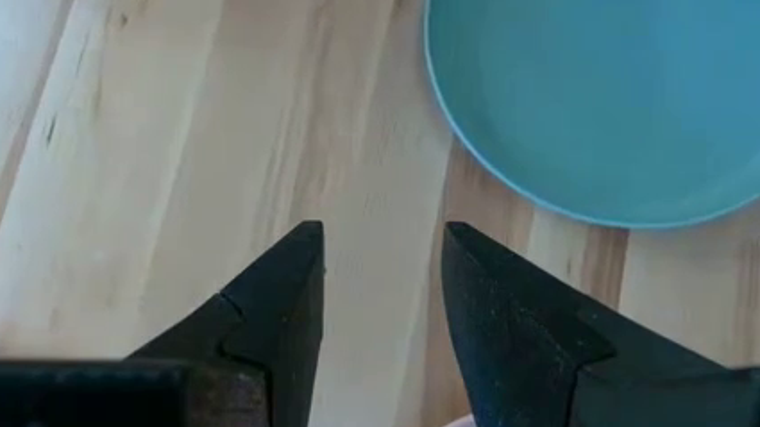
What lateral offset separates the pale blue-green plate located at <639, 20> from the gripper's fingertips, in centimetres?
Right by 14.0 cm
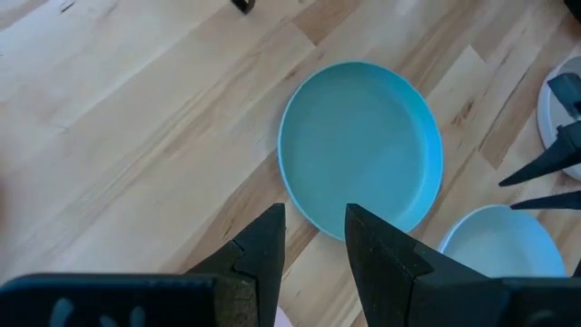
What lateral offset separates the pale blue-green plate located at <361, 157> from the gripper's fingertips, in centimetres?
Right by 6.4 cm
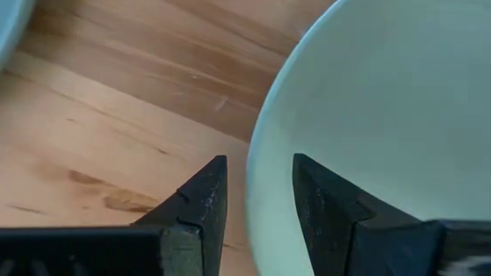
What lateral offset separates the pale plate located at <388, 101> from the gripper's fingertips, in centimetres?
Right by 6.6 cm
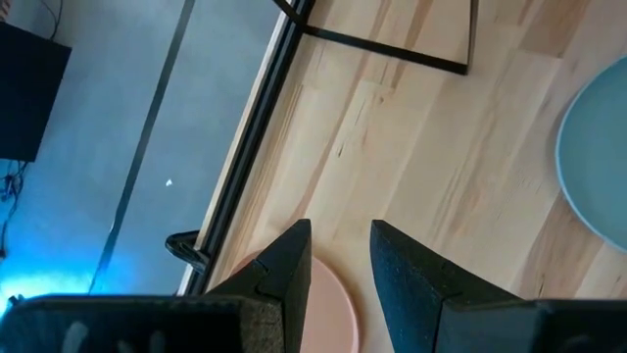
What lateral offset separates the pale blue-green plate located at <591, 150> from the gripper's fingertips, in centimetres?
Right by 22.9 cm
